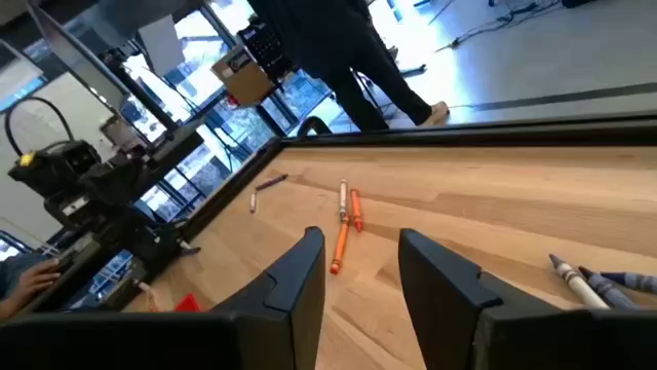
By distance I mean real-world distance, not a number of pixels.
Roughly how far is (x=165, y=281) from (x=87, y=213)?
202mm

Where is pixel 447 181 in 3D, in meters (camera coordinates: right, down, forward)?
(0.121, -0.004, 0.358)

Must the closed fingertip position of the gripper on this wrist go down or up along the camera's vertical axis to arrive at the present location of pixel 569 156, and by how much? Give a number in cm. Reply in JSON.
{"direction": "up", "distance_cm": 4.3}

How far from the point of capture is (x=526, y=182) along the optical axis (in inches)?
11.51

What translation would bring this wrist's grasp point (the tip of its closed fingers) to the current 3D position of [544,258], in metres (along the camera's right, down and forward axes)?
(0.137, 0.033, 0.124)

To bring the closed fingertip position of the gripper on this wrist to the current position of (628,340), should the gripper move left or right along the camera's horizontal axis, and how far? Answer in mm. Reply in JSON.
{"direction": "right", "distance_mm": 20}

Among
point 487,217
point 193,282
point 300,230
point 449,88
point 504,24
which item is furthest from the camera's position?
point 504,24

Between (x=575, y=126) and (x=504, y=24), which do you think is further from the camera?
(x=504, y=24)

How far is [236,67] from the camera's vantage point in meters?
2.334

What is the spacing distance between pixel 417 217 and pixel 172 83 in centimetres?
363.2

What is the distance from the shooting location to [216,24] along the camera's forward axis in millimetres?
3468

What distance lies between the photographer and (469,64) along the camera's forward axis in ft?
8.799

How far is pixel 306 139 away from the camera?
27.94 inches

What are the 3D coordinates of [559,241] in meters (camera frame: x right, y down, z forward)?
(0.161, 0.040, 0.236)

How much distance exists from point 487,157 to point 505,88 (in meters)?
2.083

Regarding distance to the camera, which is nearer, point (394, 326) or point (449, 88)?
point (394, 326)

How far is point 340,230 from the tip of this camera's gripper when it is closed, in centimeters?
29.3

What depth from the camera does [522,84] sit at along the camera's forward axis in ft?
6.657

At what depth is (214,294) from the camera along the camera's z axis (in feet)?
1.576

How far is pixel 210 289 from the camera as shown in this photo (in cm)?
49.5

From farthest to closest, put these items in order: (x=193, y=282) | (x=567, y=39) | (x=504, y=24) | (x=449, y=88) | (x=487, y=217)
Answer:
1. (x=504, y=24)
2. (x=449, y=88)
3. (x=567, y=39)
4. (x=193, y=282)
5. (x=487, y=217)

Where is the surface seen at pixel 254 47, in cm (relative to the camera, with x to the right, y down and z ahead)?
(-56.1, -94.9, 227.9)

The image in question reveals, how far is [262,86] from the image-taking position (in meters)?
2.425

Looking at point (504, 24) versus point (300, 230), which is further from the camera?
point (504, 24)

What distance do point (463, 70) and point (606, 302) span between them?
280.7cm

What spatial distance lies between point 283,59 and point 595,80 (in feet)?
6.168

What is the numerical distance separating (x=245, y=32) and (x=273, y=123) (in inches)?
46.09
